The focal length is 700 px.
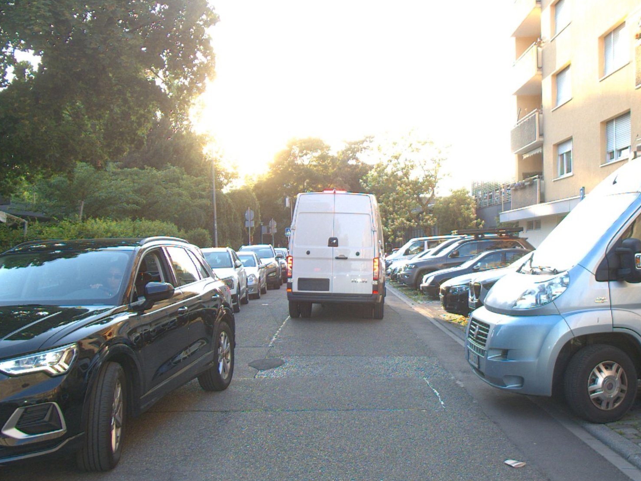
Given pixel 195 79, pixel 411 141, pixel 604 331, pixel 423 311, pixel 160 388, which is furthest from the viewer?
pixel 411 141

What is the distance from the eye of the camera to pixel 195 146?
68.4m

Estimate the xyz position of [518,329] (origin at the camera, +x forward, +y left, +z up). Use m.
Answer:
(6.28, -1.80, -0.77)

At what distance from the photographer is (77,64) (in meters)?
13.8

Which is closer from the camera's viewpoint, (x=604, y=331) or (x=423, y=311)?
(x=604, y=331)

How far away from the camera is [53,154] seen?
56.8ft

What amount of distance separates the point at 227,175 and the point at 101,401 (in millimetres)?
67526

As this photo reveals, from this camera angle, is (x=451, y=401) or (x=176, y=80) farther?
(x=176, y=80)

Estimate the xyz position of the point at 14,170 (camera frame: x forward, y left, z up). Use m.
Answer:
(21.13, 9.07, 1.97)

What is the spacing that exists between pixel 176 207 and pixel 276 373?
39594 mm

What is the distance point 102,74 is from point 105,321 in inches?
470

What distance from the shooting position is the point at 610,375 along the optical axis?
6016 mm

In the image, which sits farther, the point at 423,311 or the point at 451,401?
the point at 423,311

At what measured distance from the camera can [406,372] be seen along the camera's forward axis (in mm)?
8829

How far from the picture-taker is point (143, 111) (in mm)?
18793

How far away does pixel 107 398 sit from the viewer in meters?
4.63

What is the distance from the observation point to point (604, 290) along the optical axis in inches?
240

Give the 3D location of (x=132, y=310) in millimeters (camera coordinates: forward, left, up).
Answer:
(5402, 1432, -507)

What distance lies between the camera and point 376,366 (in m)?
9.13

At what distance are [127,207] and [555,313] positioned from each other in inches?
1194

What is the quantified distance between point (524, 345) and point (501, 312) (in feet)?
2.37

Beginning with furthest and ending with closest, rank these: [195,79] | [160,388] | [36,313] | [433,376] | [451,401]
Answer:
[195,79]
[433,376]
[451,401]
[160,388]
[36,313]

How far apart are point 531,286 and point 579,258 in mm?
499
